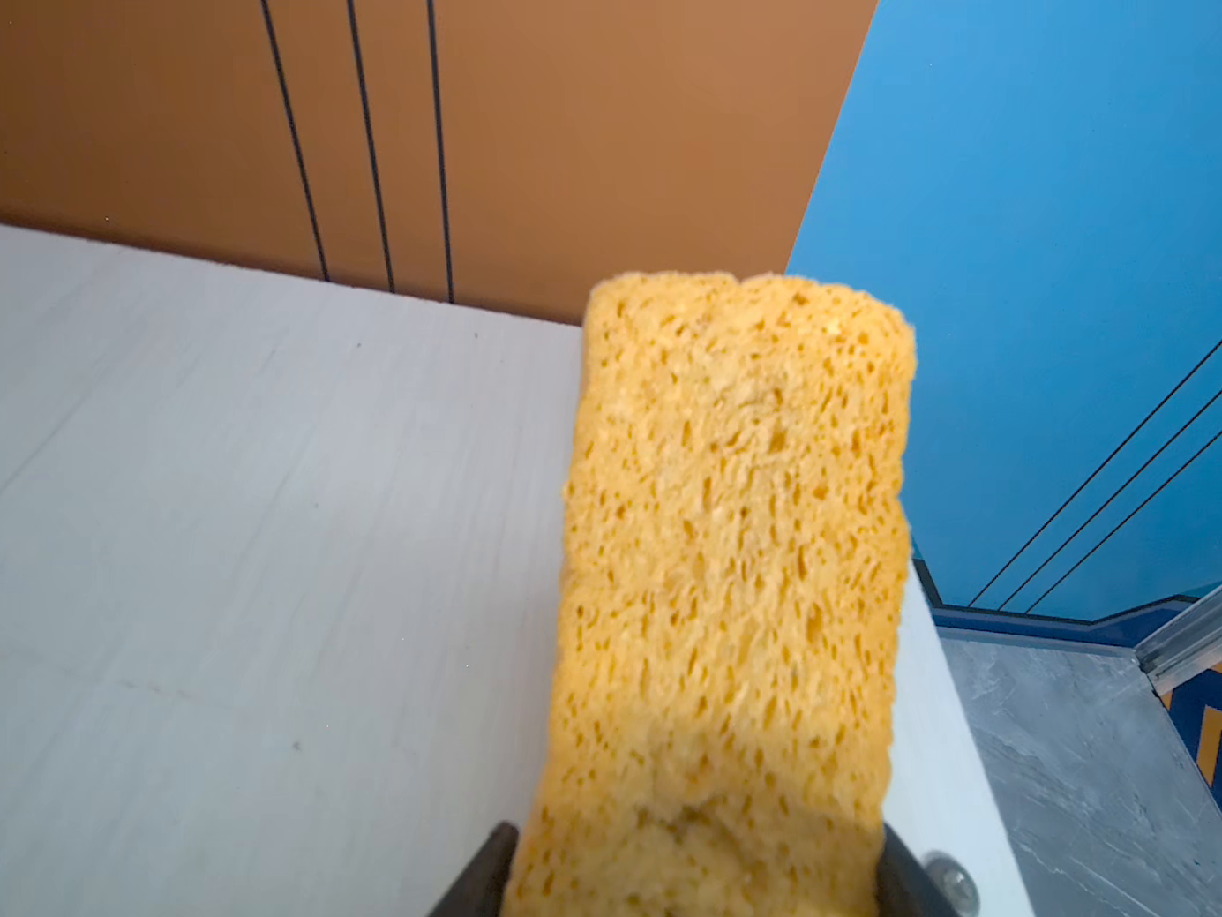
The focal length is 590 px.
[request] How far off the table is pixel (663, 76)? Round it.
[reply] Pixel (663, 76) is 0.05 metres above the table.
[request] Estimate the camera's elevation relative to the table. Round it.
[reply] The lens's height over the table is 0.13 metres.
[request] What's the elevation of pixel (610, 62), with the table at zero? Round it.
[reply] Relative to the table, the height of pixel (610, 62) is 0.05 metres.
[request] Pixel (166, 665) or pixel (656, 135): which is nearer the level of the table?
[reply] The one that's lower is pixel (166, 665).
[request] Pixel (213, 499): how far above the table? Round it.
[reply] Pixel (213, 499) is 0.00 metres above the table.
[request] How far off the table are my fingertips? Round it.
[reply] To bring its tips level with the table, the hand must descend 0.03 metres.
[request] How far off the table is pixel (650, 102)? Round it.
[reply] Relative to the table, the height of pixel (650, 102) is 0.03 metres.
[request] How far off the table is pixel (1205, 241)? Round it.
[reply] Measured up from the table, pixel (1205, 241) is at 0.03 metres.
